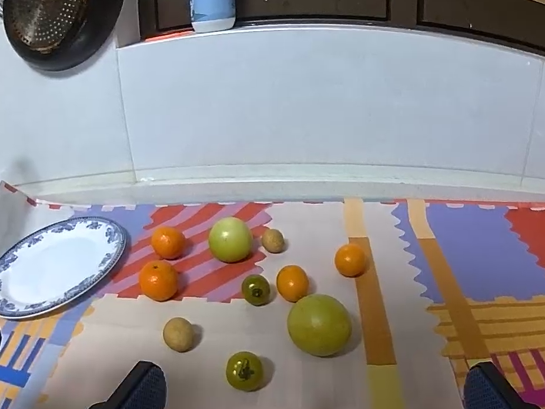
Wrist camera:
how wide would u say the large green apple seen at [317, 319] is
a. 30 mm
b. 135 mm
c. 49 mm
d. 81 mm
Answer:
c
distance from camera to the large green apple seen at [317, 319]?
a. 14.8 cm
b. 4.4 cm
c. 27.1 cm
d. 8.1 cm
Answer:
c
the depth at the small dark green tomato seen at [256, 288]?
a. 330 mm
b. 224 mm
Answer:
a
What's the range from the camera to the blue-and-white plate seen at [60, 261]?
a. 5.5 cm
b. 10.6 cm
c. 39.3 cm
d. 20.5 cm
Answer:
c
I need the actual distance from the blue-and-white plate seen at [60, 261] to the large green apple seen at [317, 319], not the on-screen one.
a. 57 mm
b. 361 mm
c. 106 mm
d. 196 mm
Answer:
b
